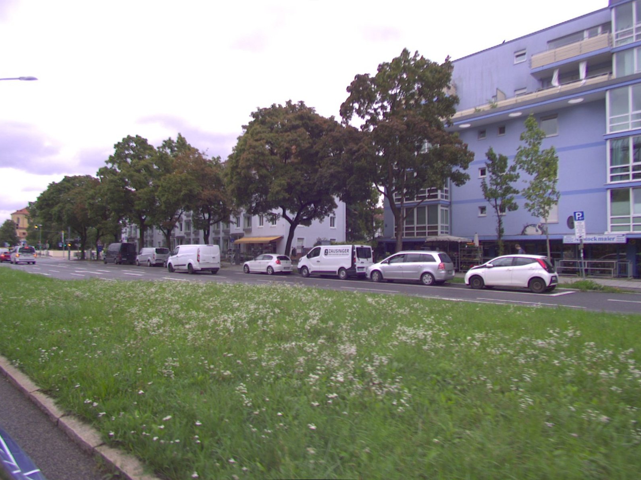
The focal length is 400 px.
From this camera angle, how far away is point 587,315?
761 centimetres

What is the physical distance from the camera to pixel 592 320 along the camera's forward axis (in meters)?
6.63

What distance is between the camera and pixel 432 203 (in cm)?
3030

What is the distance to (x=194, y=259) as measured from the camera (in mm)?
26102

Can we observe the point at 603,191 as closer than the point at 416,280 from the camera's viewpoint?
No

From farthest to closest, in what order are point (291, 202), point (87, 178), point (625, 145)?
point (87, 178) > point (291, 202) > point (625, 145)

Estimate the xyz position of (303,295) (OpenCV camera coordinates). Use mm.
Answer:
(-426, 1313, 9644)

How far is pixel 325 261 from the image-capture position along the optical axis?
2304 centimetres

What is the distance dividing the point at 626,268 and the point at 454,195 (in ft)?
38.0

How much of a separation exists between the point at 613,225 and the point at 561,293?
10812mm

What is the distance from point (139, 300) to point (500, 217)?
22920 millimetres

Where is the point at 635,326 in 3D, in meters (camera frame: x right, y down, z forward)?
(5.05, 1.35, 6.45)

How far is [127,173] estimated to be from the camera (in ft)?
137

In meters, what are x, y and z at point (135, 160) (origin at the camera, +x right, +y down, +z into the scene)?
(-21.77, -9.09, 46.66)

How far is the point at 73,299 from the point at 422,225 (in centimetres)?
2548

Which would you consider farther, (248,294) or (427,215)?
(427,215)

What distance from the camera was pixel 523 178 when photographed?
27.2m

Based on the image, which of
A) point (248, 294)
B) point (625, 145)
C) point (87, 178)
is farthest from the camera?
point (87, 178)

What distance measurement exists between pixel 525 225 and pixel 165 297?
2477 cm

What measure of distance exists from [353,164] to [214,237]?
109 feet

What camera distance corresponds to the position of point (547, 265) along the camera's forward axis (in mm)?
15440

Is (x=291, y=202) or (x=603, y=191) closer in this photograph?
(x=603, y=191)

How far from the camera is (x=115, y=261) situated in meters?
47.2
